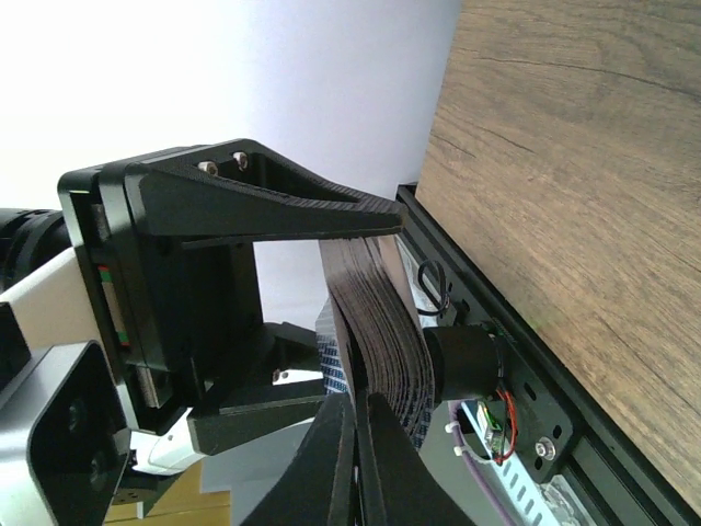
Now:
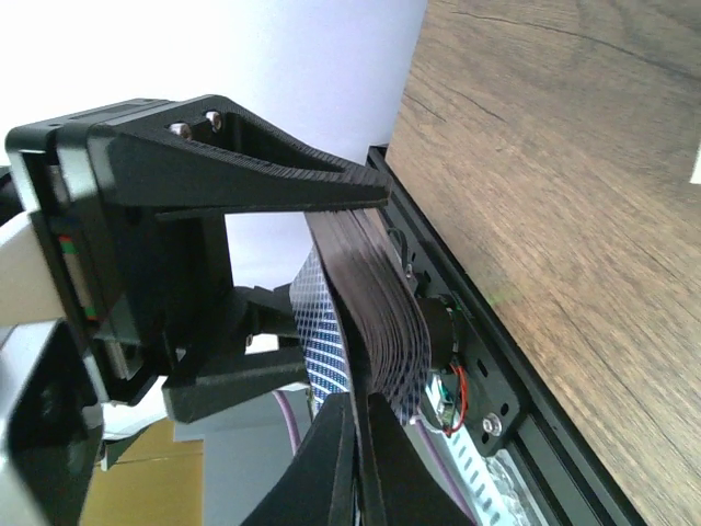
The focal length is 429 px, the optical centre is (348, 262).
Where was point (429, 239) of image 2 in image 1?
[465, 268]
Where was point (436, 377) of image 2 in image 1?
[481, 405]
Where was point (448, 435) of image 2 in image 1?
[499, 463]
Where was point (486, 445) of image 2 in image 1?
[540, 471]
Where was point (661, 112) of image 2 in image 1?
[689, 133]
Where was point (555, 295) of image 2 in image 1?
[600, 313]
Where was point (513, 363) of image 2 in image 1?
[561, 384]
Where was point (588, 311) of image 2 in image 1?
[636, 327]
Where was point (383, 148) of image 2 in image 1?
[413, 186]
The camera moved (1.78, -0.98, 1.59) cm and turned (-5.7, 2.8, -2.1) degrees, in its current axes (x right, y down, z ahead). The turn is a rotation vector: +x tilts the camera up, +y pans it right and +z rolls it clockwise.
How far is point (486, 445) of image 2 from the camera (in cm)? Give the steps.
In image 1: (540, 471)
Lens distortion: small
Without the rotation = (540, 471) rotated by (5.7, -2.8, 2.1) degrees = (501, 423)
Parallax in y = 423 − 445 = -22 px
Pixels from centre = 423 − 262 = 161 px
Depth = (focal length × move down − pixels from centre × move ahead) ÷ parallax = (429 × (-0.98) − 161 × 1.59) ÷ (-22) = (-420.42 − 255.99) ÷ (-22) = -676.41 ÷ (-22) = 30.7 cm
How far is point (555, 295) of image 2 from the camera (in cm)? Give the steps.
In image 1: (600, 313)
Lens distortion: small
Without the rotation = (600, 313) rotated by (5.7, -2.8, 2.1) degrees = (570, 278)
Parallax in y = 278 − 295 = -17 px
Pixels from centre = 278 − 262 = 16 px
Depth = (focal length × move down − pixels from centre × move ahead) ÷ parallax = (429 × (-0.98) − 16 × 1.59) ÷ (-17) = (-420.42 − 25.44) ÷ (-17) = -445.86 ÷ (-17) = 26.2 cm
